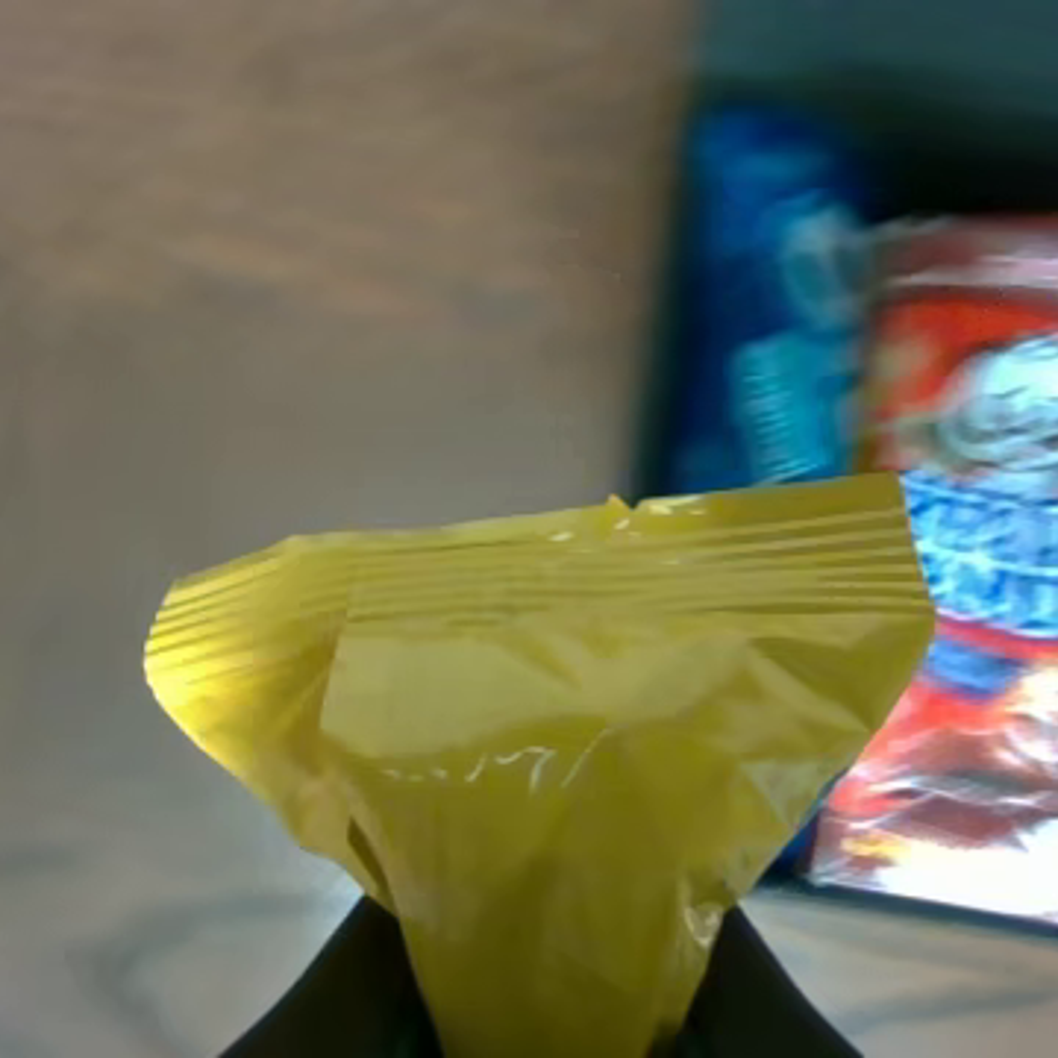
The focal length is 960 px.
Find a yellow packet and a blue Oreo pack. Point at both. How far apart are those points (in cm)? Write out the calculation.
Yellow packet: at (539, 706), depth ≈ 7.1 cm
Blue Oreo pack: at (774, 236), depth ≈ 21.4 cm
Gap in the image plane ≈ 9.5 cm
Depth gap = 21.4 - 7.1 = 14.3 cm
Straight-line distance = √(gap in the image plane² + depth gap²) = √(9.5² + 14.3²) = 17.2 cm
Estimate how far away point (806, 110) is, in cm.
21.6
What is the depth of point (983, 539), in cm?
18.4
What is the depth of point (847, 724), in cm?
7.3
